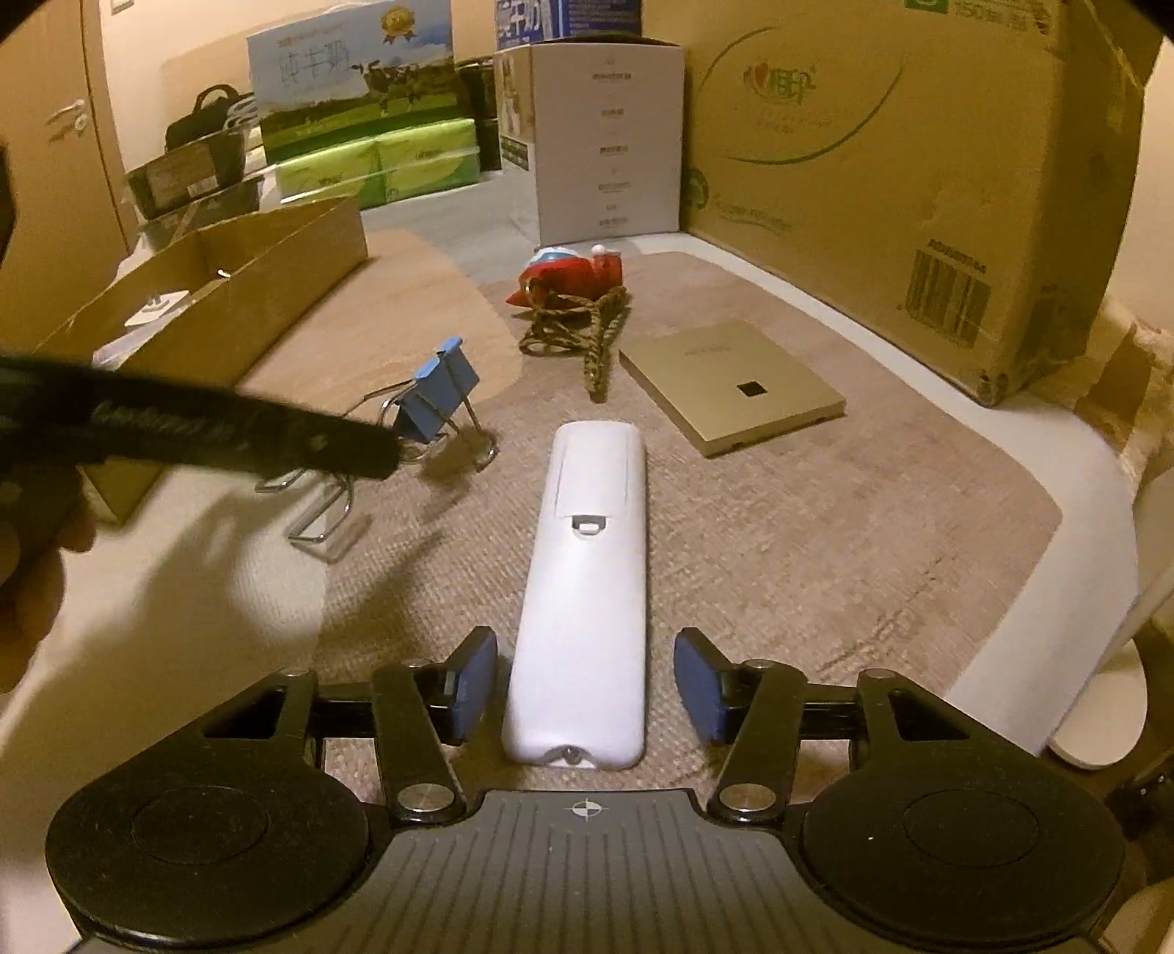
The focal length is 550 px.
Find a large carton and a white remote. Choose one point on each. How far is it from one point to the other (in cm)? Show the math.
Large carton: at (931, 164), depth ≈ 21.9 cm
White remote: at (580, 654), depth ≈ 15.8 cm
Offset across the image ≈ 31.0 cm
Depth offset = 21.9 − 15.8 = 6.1 cm
Straight-line distance = √(offset across the image² + depth offset²) = √(31.0² + 6.1²) = 31.6 cm
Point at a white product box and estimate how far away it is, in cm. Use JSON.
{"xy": [588, 114], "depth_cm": 35.7}
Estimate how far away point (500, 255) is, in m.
0.418
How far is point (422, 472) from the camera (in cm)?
23.4
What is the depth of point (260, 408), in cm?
11.1
